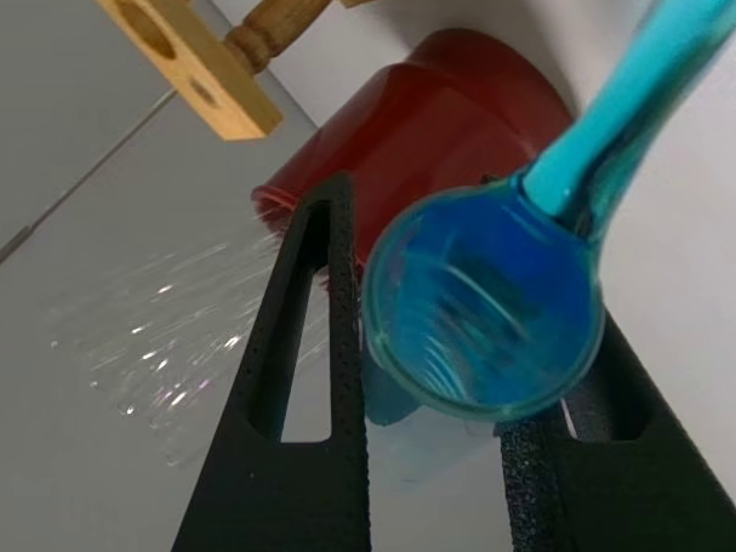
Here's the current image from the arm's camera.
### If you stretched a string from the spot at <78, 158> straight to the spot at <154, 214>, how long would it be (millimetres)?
They're about 49 mm apart.

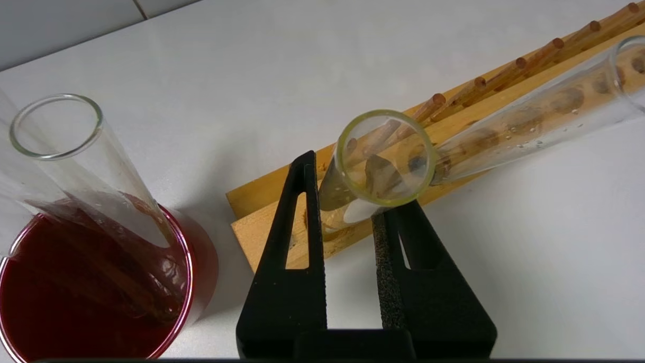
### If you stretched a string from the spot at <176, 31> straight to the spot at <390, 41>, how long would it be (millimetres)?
They're about 171 mm apart.

